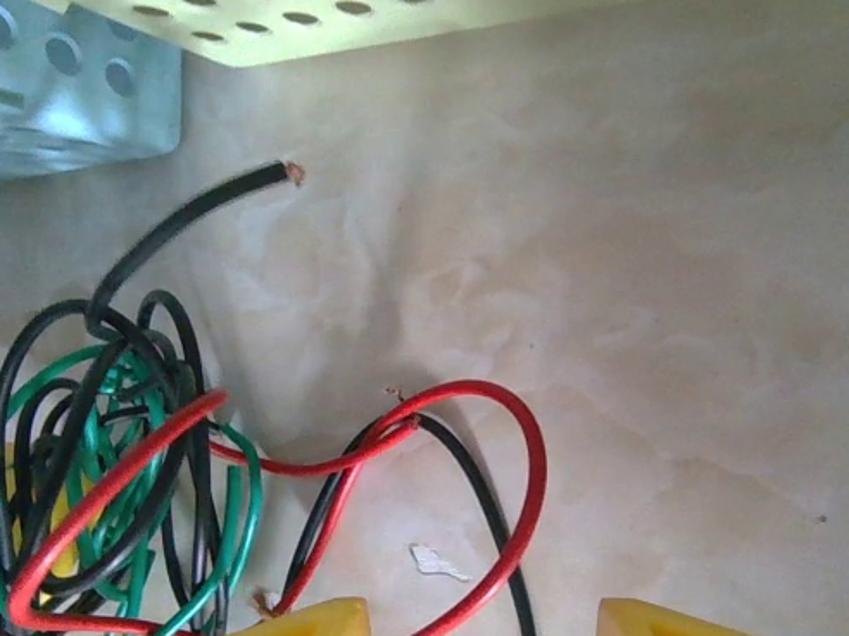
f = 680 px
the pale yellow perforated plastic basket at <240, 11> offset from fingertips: 52 millimetres to the left, 80 millimetres up, 98 millimetres forward
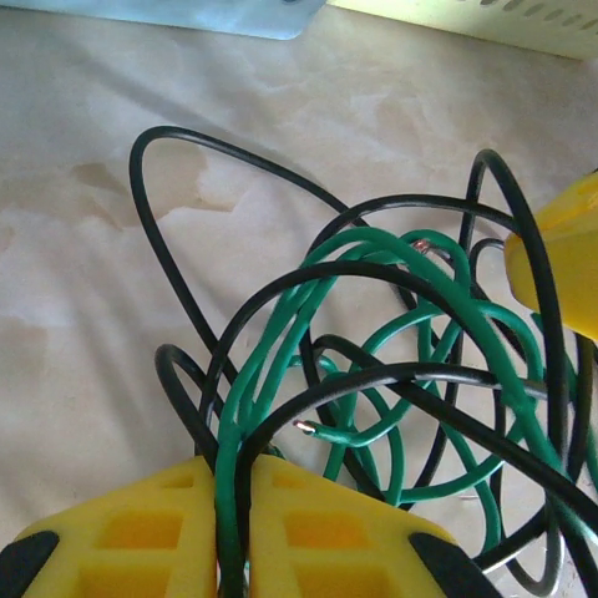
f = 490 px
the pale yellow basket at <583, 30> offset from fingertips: 173 millimetres to the right, 88 millimetres up, 207 millimetres forward
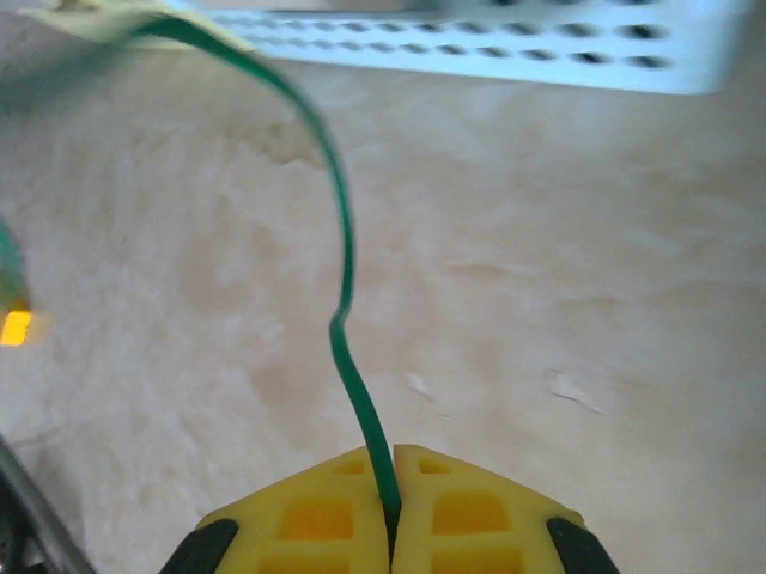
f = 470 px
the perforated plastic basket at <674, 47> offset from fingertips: 67 millimetres to the right, 77 millimetres up, 53 millimetres forward
